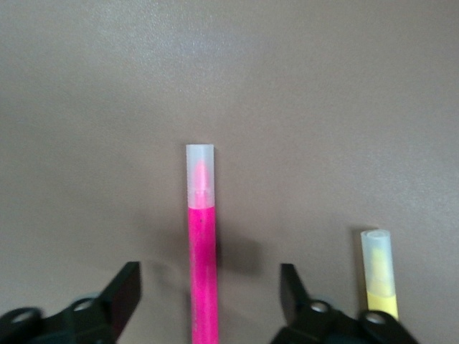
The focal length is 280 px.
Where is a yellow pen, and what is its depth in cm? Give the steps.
Pixel: (379, 276)
Opposite edges: (364, 276), (393, 273)
Size in pixels = √((393 - 364)² + (276 - 273)²) = 29 px
Actual size ≈ 1.6 cm
Depth = focal length · actual size / size in pixels = 280 · 1.6 / 29 = 15.4 cm
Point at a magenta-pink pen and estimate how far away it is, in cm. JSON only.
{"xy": [201, 250], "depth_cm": 15.4}
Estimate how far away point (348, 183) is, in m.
0.160
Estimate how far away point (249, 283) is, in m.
0.167
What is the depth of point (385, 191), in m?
0.160
